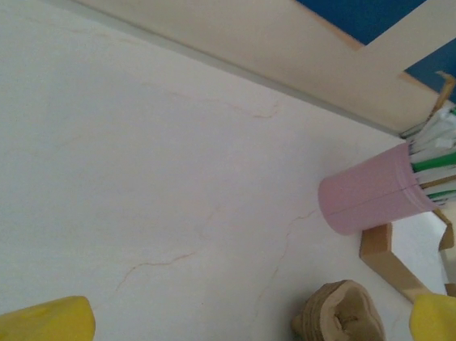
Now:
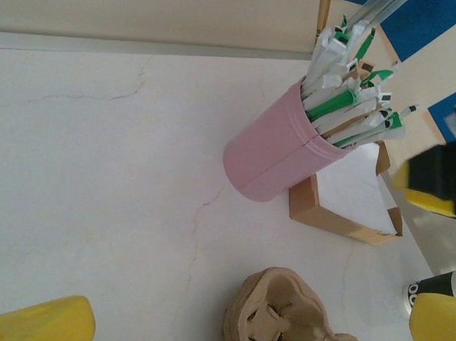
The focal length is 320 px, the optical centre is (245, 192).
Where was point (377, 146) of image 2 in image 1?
[445, 225]
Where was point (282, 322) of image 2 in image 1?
[342, 335]
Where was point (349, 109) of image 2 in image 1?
[454, 167]
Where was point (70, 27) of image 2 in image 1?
[239, 59]
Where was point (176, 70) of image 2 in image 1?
[299, 111]
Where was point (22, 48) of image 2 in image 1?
[207, 64]
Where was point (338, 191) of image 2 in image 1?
[405, 250]
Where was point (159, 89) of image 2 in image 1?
[285, 120]
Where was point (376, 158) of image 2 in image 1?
[441, 235]
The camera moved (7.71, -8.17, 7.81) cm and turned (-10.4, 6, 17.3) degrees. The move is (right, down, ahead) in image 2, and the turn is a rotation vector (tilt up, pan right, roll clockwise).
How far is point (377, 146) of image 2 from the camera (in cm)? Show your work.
Same point in image 1: (445, 225)
Lens distortion: small
Without the rotation = (445, 225) rotated by (10.4, -6, -17.3) degrees = (396, 114)
Parallax in y = 114 - 146 = -32 px
Pixels from centre = 114 - 192 = -78 px
Depth = (focal length × move down - pixels from centre × move ahead) / parallax = (320 × (-8.17) - (-78) × 7.81) / (-32) = (-2614.4 - (-609.18)) / (-32) = -2005.22 / (-32) = 62.7 cm
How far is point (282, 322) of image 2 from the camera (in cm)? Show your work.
Same point in image 1: (342, 335)
Lens distortion: small
Without the rotation = (342, 335) rotated by (10.4, -6, -17.3) degrees = (329, 241)
Parallax in y = 241 - 322 = -81 px
Pixels from centre = 241 - 192 = 49 px
Depth = (focal length × move down - pixels from centre × move ahead) / parallax = (320 × (-8.17) - 49 × 7.81) / (-81) = (-2614.4 - 382.69) / (-81) = -2997.09 / (-81) = 37.0 cm
